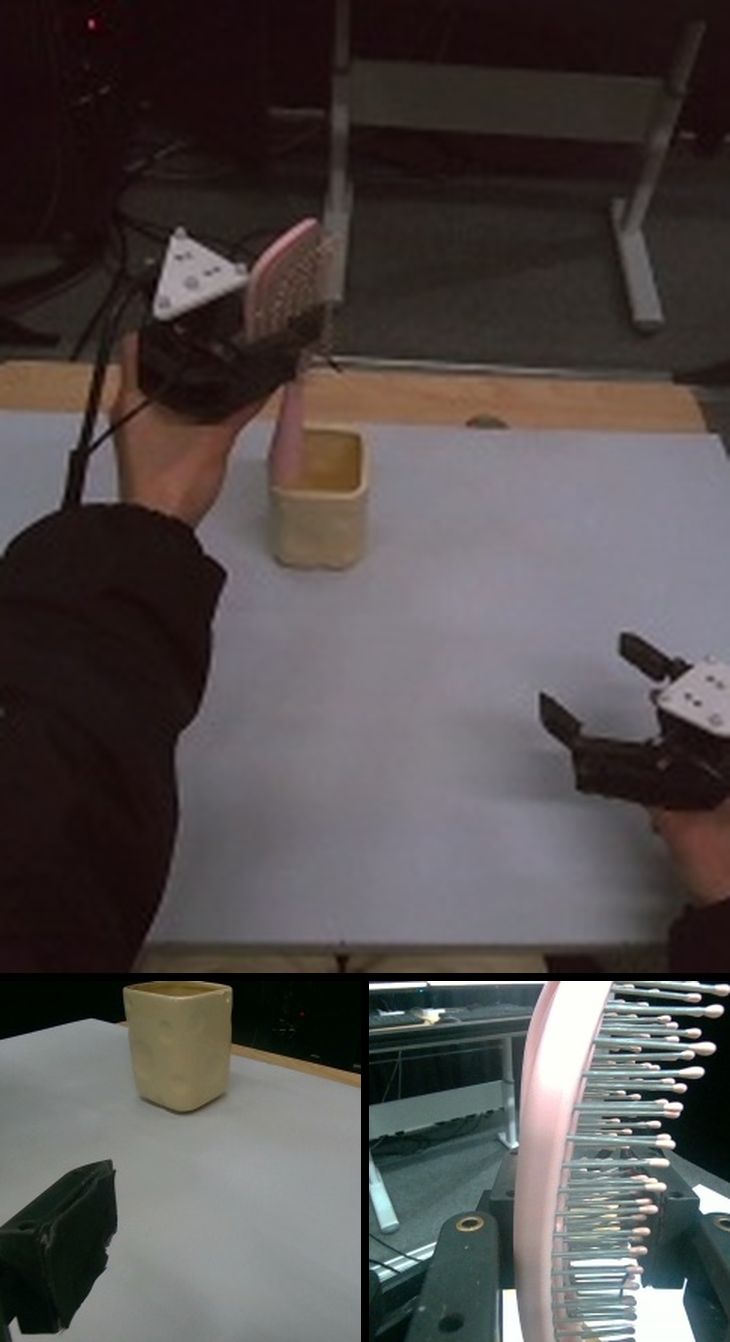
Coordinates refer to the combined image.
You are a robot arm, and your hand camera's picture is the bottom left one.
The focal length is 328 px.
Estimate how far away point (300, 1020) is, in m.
1.867
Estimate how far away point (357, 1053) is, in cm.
160.4
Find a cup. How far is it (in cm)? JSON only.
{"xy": [179, 1044], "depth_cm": 28.8}
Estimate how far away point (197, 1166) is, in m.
0.266
